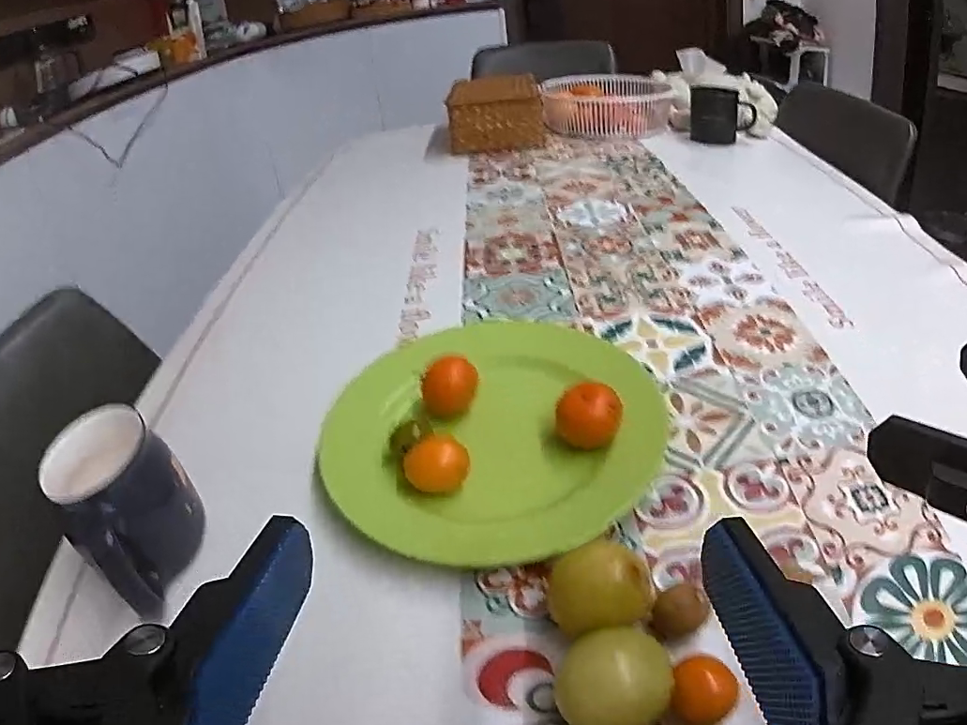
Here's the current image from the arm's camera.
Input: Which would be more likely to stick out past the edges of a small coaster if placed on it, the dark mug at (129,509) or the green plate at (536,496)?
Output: the green plate
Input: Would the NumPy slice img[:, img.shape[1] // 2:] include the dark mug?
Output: no
